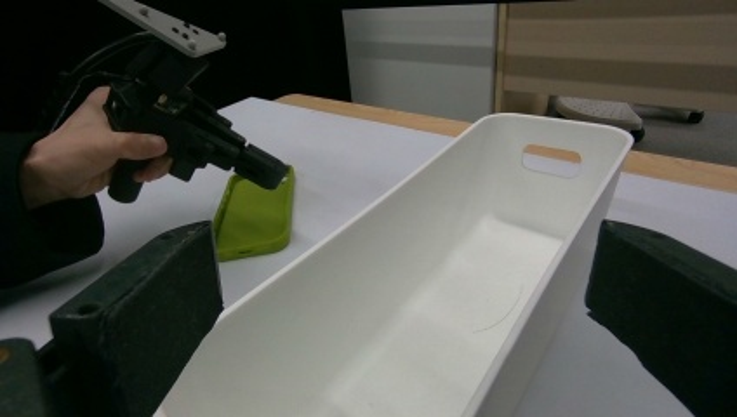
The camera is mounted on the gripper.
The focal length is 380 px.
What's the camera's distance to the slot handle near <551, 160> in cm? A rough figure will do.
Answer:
approx. 40 centimetres
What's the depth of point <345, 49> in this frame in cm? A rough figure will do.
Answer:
approx. 176 centimetres
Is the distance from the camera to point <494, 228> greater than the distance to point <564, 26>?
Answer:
no
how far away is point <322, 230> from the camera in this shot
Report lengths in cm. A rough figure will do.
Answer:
approx. 35 centimetres
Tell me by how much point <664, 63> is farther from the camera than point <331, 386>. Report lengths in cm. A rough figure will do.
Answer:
approx. 91 centimetres
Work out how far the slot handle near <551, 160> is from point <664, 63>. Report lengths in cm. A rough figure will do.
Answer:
approx. 107 centimetres
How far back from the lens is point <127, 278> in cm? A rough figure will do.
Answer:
approx. 6 centimetres
